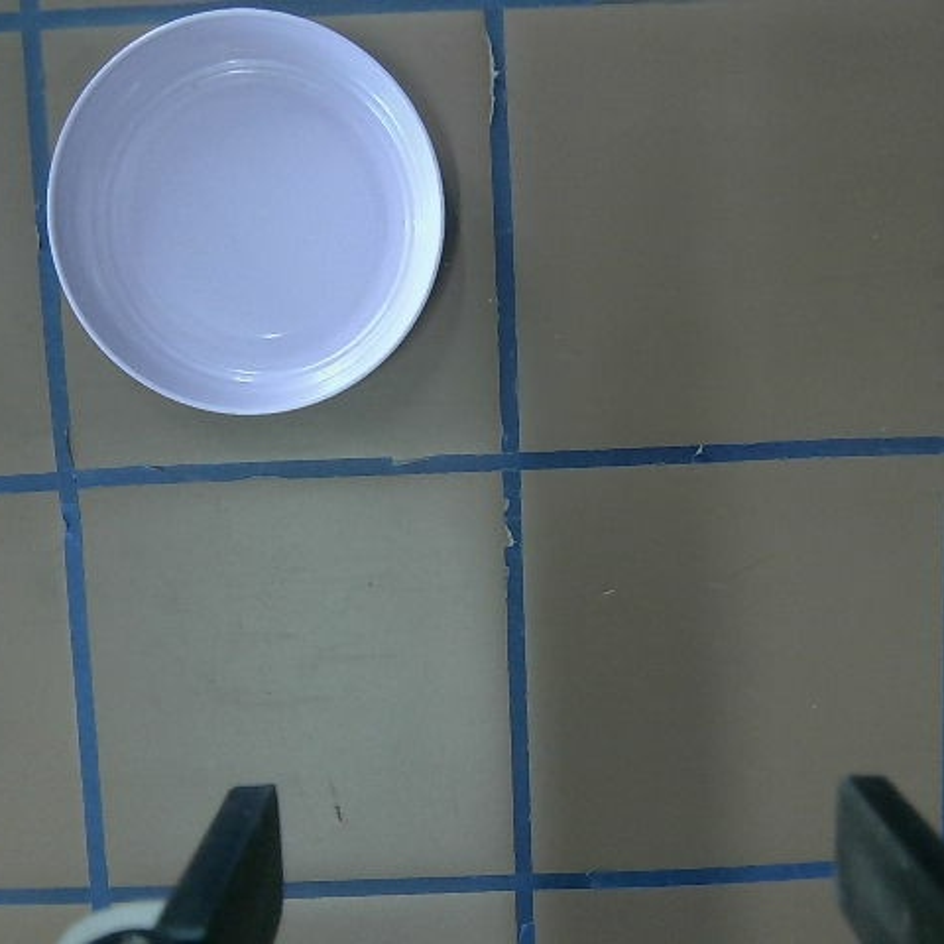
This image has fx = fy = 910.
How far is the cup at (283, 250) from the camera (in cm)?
45.4
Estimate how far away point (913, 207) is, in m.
0.482
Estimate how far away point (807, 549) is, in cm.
50.0
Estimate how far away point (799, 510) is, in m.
0.498
